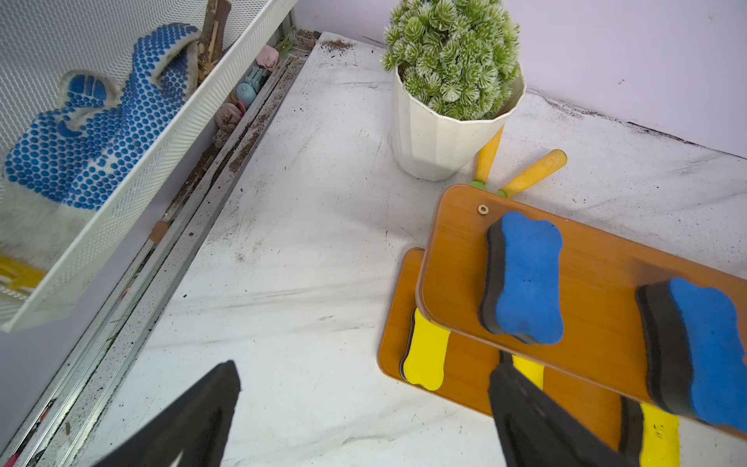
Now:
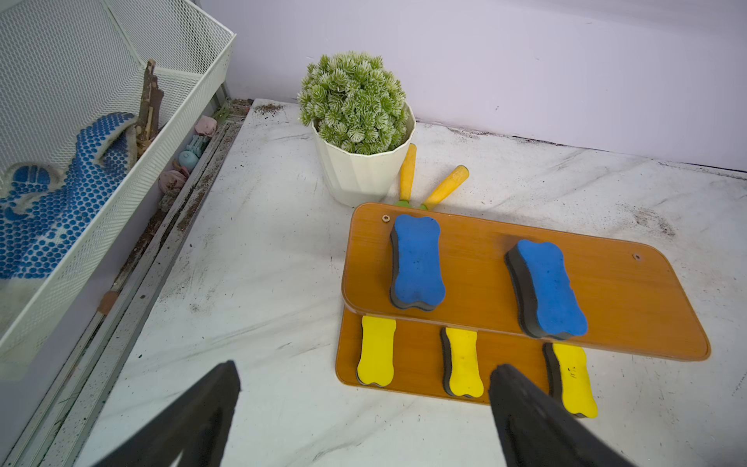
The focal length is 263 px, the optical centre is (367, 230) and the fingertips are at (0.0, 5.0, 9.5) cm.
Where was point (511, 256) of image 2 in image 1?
[650, 294]
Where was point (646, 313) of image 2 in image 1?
out of view
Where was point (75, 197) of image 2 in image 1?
[128, 121]
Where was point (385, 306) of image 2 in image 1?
[471, 324]
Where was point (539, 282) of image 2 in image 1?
[699, 344]
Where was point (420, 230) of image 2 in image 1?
[536, 237]
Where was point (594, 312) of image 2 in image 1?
out of view
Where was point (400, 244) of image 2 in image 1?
[508, 252]
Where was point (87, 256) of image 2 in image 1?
[139, 192]
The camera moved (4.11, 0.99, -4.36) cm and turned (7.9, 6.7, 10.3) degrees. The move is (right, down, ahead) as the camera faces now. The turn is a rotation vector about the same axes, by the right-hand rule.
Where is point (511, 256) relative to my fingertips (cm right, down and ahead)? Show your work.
Same point in image 1: (650, 294)
Lens distortion: small
Corrected for the turn = (650, 294) rotated by (-7.9, -6.7, -10.3) degrees = (606, 279)
Shift in x = 606 - 511 = 95 px
Pixels from centre = 606 - 367 = 239 px
Depth = (focal length · move right - pixels from centre · move ahead) / shift = (263 · 4.11 - 239 · (-4.36)) / 95 = (1080.93 - (-1042.04)) / 95 = 2122.97 / 95 = 22.3 cm
Right of the camera = (x - centre x) · depth / focal length = (511 - 367) · 22.3 / 263 = 12.2 cm
Down from the camera = (y - centre y) · depth / focal length = (256 - 230) · 22.3 / 263 = 2.2 cm
Offset = (right, down, depth) - fingertips = (12.2, 2.2, 22.3) - (0.0, 5.0, 9.5) = (12.2, -2.8, 12.8) cm
Between the fingers? no
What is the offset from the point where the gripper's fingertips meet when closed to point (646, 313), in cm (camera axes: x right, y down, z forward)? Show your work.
Same point in image 1: out of view, so can't triangulate
Estimated depth ≈ 21.7 cm
Right of the camera ≈ 23.2 cm
Down from the camera ≈ 6.4 cm
Offset = (right, down, depth) - fingertips = (23.2, 6.4, 21.7) - (0.0, 5.0, 9.5) = (23.2, 1.4, 12.2) cm
Between the fingers? no
